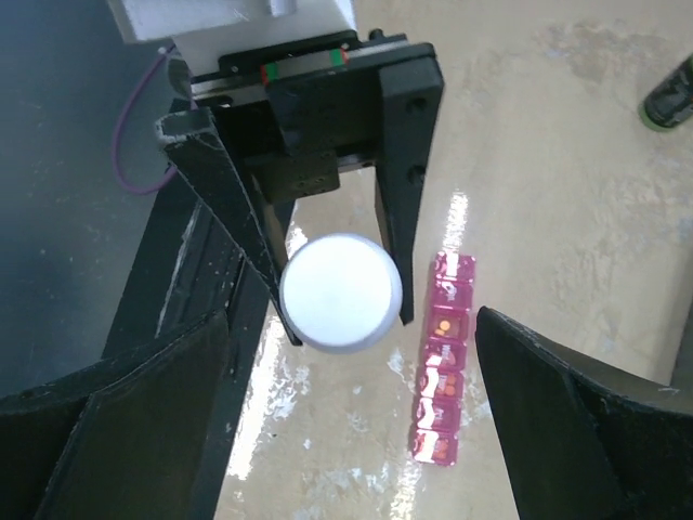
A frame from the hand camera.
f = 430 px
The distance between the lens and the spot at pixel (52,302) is 43.9 cm.
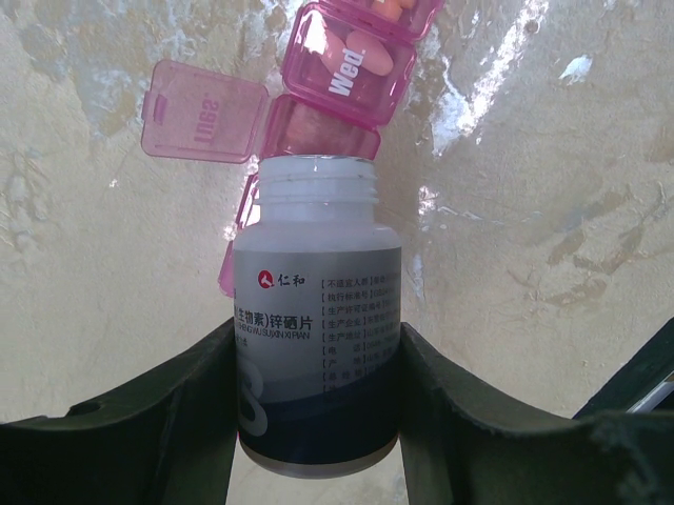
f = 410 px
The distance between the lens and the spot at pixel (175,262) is 19.2 cm.
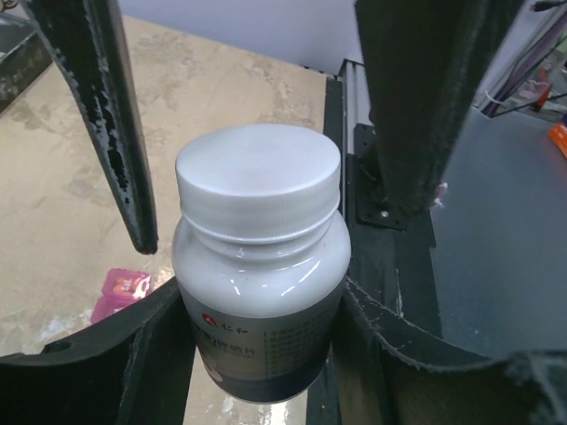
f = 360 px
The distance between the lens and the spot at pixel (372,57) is 10.6 cm.
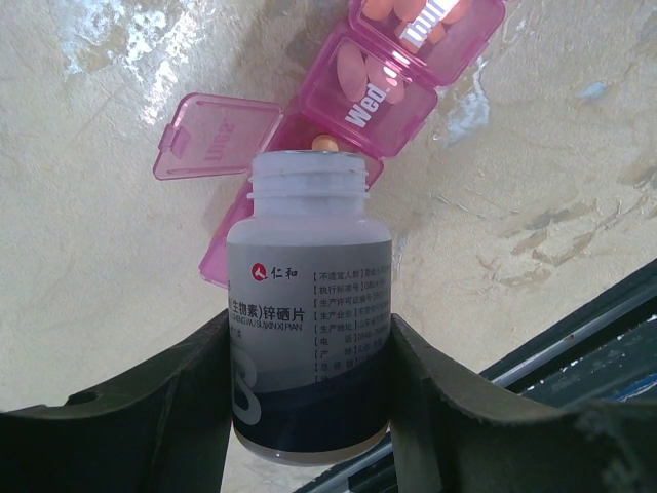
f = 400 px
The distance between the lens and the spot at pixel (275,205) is 10.8 cm.
